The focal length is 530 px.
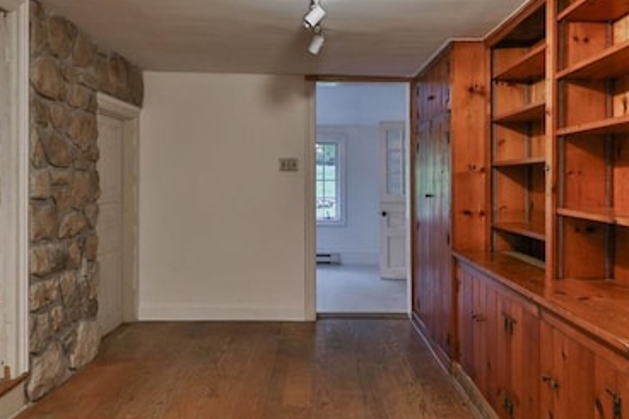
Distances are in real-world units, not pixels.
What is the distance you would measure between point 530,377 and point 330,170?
19.7 ft

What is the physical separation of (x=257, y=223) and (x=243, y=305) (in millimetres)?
733

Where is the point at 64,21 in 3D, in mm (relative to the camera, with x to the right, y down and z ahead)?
(-1501, -1130, 3094)

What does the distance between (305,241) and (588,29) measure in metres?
2.91

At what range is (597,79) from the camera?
2.38 meters

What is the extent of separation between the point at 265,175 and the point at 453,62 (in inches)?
77.6

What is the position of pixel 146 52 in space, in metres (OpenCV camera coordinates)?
(-1.27, -1.19, 3.90)

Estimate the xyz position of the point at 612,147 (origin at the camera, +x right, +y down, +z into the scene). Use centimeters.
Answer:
(135, -28, 237)

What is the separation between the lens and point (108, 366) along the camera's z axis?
3567mm

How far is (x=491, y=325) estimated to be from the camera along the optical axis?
2692 mm

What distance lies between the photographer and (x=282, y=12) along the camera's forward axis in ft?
9.46

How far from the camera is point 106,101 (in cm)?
390

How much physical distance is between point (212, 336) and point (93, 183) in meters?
1.51

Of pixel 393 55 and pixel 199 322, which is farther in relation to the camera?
pixel 199 322

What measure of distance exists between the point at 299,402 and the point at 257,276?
1.83 m

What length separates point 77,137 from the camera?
132 inches

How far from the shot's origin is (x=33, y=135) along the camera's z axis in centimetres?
281

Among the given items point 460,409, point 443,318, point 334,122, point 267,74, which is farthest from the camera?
point 334,122

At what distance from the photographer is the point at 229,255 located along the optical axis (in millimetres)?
4698

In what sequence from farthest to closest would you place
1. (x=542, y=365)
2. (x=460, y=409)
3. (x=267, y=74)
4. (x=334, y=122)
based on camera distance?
1. (x=334, y=122)
2. (x=267, y=74)
3. (x=460, y=409)
4. (x=542, y=365)

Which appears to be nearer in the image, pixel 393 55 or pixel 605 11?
pixel 605 11

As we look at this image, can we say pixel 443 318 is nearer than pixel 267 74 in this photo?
Yes

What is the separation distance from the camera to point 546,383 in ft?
6.74
